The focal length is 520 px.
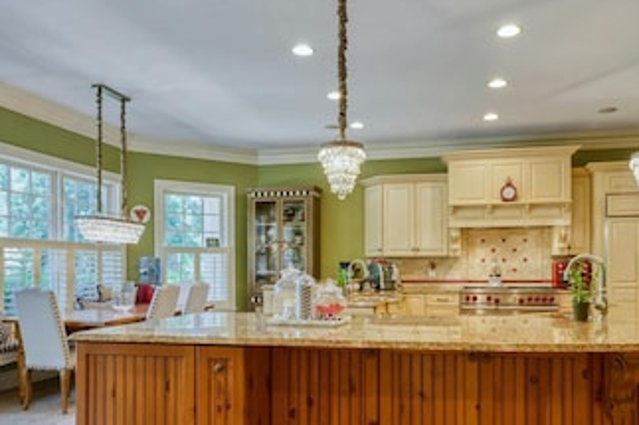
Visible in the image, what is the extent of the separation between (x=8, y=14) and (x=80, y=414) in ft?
8.57

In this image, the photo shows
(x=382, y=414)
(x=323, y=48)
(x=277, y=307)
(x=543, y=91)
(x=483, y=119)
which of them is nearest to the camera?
(x=382, y=414)

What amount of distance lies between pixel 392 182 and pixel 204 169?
2.46 meters

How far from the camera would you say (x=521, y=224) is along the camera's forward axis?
597 centimetres

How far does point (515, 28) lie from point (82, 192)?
4.64 m

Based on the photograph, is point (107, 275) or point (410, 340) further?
point (107, 275)

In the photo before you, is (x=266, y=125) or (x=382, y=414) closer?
(x=382, y=414)

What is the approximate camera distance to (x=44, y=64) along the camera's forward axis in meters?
4.40

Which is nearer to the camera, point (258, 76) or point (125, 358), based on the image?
point (125, 358)

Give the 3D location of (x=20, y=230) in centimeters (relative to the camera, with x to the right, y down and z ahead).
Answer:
(-279, 21, 513)

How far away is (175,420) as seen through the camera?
84.8 inches

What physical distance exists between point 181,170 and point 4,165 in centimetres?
214

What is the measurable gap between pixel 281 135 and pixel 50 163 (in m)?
2.47

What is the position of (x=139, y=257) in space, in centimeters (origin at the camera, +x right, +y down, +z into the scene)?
(-215, 60, 641)

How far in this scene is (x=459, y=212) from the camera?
6.23 metres

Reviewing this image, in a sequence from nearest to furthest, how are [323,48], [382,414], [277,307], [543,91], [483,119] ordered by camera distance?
[382,414], [277,307], [323,48], [543,91], [483,119]

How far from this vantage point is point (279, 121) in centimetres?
588

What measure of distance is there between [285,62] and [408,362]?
2.82 meters

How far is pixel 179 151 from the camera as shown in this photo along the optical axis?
22.5ft

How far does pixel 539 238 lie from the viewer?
244 inches

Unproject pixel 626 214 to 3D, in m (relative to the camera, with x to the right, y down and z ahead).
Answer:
(3.50, 0.04, 5.67)

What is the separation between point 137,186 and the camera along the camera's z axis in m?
6.54

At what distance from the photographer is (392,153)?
22.5ft
